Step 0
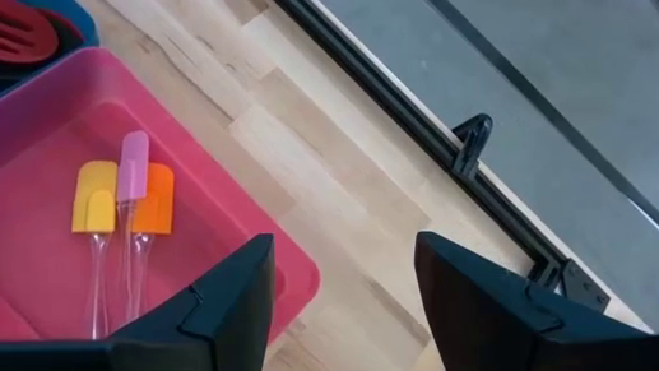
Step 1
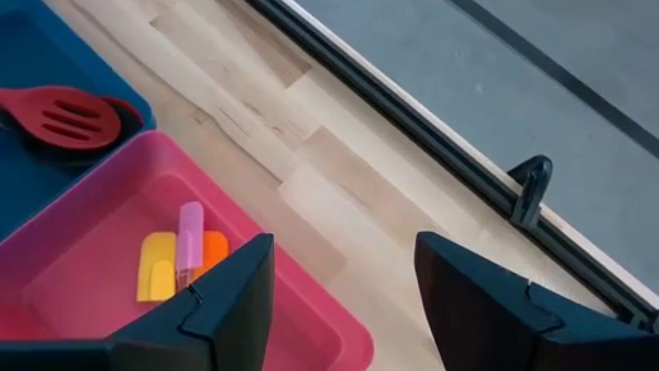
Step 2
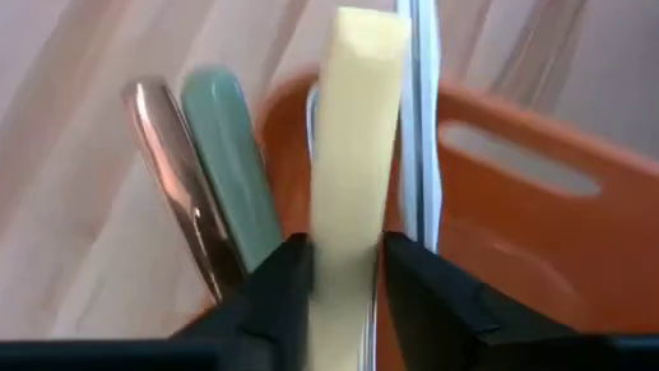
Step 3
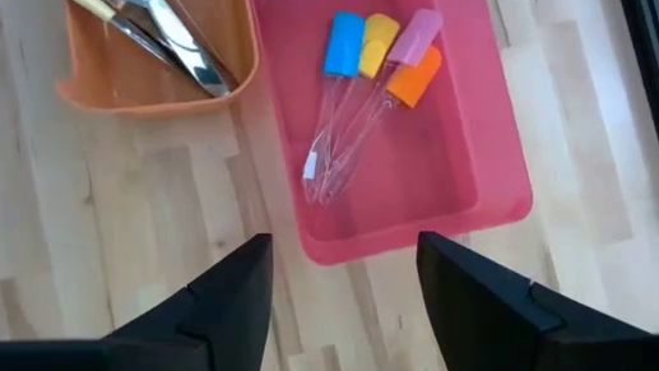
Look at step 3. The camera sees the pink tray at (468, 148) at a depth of 0.395 m.
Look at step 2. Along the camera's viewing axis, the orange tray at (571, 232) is 0.145 m out.
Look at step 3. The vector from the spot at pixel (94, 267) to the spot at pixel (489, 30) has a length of 0.385 m.
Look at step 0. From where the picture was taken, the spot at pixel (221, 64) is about 0.401 m away.
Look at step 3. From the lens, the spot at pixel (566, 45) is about 0.414 m away.
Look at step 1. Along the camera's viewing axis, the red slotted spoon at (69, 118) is 0.360 m out.
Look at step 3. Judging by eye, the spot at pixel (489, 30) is 0.338 m from the camera.
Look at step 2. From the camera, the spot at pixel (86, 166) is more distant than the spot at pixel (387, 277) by 0.093 m.
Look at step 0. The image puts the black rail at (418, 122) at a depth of 0.438 m.
